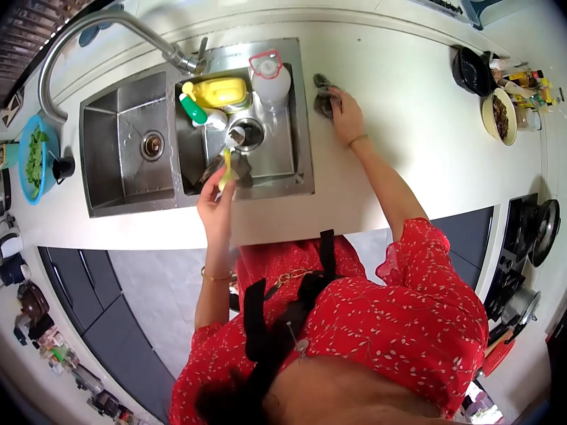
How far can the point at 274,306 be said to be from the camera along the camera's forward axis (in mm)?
279

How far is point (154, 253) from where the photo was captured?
1342 millimetres

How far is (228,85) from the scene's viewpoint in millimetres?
441

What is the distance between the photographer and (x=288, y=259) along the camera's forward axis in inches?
21.08

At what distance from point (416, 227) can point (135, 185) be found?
89.2cm

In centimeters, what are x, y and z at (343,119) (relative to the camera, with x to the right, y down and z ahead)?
(12.4, -18.9, 40.7)

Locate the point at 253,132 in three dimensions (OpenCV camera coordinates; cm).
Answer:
(-9.5, -25.1, 65.2)

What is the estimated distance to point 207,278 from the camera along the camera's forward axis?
0.369 metres

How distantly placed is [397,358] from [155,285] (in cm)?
173.4

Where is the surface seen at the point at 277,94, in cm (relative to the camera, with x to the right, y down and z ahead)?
(-1.6, -28.6, 47.3)

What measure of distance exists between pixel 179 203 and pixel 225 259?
0.824ft

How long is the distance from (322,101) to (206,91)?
0.290 m

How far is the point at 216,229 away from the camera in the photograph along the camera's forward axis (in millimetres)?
356

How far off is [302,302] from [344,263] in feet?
0.877

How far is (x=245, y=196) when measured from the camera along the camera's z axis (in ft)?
2.323

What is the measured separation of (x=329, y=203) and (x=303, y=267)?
0.556ft

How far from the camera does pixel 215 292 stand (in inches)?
14.51

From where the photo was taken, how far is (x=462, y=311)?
13.4cm
